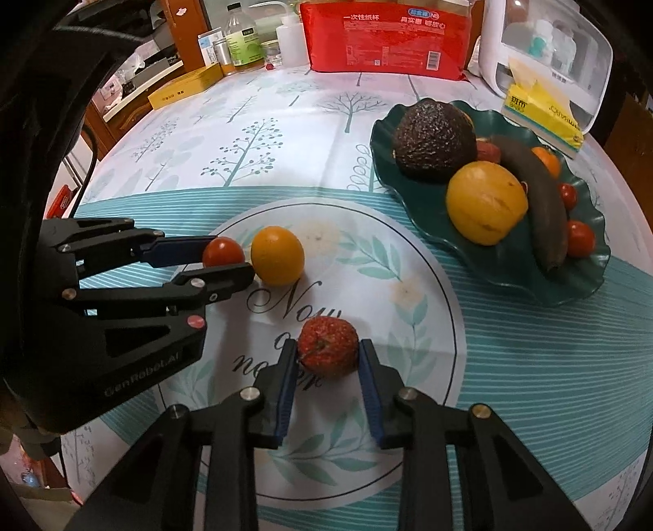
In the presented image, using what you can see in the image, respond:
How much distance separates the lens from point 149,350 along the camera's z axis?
0.064m

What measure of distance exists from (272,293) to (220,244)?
0.044 meters

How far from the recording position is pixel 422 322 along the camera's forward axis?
0.132 m

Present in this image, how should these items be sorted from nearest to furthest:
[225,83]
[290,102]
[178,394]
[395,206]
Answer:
[178,394] → [395,206] → [290,102] → [225,83]

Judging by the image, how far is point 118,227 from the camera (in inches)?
4.30

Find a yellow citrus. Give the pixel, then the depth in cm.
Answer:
(485, 202), 11.1 cm

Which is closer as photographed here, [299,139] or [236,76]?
[299,139]

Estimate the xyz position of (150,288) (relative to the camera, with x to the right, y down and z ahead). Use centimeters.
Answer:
(-7.4, 0.3, 8.5)

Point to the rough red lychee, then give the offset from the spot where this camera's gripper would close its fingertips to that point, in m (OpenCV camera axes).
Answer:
[328, 351], offset (-0.001, -0.006, -0.026)

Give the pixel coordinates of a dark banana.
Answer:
[543, 204]

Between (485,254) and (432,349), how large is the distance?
2.63 inches

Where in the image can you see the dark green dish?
(588,282)

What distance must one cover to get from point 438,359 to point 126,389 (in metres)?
0.141

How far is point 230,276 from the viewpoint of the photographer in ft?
0.426

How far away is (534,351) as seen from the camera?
0.369 ft

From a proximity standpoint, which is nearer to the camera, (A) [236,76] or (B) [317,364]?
(B) [317,364]

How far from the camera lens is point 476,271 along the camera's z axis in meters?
0.114

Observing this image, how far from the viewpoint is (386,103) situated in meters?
0.250

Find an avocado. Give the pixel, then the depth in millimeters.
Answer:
(435, 141), 134 millimeters

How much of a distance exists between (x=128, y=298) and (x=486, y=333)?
0.179 meters

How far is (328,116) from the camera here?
0.787 ft

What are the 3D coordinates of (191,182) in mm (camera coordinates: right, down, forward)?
(-138, -99, 212)
